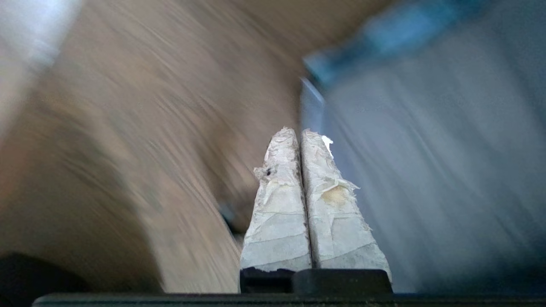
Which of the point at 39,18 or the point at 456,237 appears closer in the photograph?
the point at 456,237

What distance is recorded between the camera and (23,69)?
0.484m

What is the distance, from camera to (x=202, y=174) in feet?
1.365

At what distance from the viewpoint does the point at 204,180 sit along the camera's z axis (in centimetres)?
41.6

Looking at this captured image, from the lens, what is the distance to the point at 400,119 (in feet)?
1.089

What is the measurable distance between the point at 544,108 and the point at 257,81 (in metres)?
0.331

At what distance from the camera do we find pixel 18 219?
20.56 inches

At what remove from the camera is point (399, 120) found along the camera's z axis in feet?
1.089

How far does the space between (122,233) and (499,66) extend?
0.583m

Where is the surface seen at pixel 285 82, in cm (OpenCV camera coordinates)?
(1.6, -9.8, 37.1)

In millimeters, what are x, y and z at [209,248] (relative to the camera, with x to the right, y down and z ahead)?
(-99, 145, 423)

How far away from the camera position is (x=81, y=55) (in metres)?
0.455

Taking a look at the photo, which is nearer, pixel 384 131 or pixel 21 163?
pixel 384 131

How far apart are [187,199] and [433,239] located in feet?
1.139

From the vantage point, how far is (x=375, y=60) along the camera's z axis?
0.335 meters

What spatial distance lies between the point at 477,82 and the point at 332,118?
165 millimetres

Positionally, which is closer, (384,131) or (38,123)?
(384,131)

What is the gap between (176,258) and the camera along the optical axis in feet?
1.444

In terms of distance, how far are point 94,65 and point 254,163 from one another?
32.2 cm

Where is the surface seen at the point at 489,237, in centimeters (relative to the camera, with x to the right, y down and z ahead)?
(25.6, 9.8, 31.9)

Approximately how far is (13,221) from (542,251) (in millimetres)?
841
